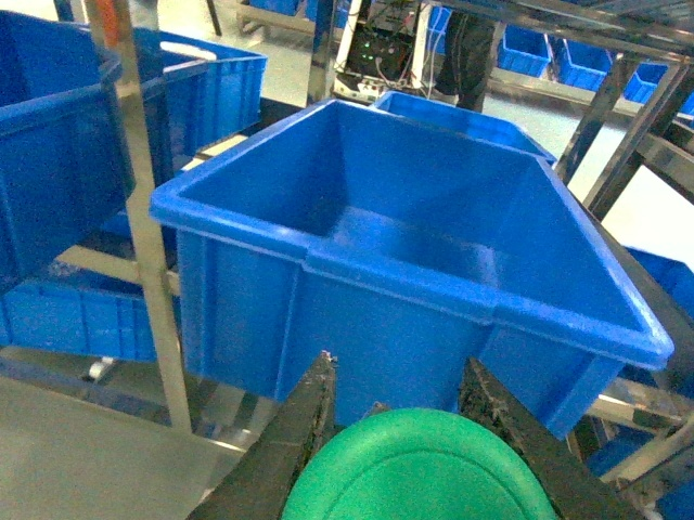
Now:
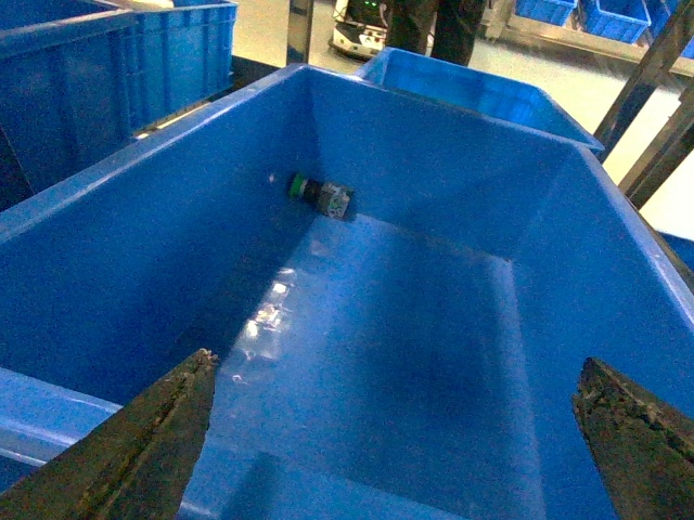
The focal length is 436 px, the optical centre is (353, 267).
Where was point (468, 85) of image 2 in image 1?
[456, 121]
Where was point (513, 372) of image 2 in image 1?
hidden
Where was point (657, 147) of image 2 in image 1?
[609, 171]
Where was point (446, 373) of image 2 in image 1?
hidden
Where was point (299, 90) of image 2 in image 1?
[331, 117]
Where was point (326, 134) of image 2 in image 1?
[349, 151]
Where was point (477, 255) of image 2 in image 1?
[466, 243]
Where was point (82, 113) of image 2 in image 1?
[171, 132]
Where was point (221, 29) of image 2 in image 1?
[255, 76]
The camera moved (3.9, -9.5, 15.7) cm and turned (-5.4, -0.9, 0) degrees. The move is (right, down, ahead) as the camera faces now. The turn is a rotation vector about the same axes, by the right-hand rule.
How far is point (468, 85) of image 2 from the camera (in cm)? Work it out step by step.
Match in image 1: (456, 121)
Lens distortion: small
Corrected for the turn = (456, 121) rotated by (5.4, 0.9, 0) degrees = (467, 73)
Shift in y = 73 - 85 = -12 px
Pixels from centre = 73 - 267 = -194 px
Depth = (focal length · move down - pixels from centre · move ahead) / shift = (436 · (-9.5) - (-194) · 15.7) / (-12) = (-4142 - (-3045.8)) / (-12) = -1096.2 / (-12) = 91.4 cm
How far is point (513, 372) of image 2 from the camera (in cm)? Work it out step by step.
Match in image 1: hidden, so can't triangulate
Estimated depth ≈ 42.3 cm
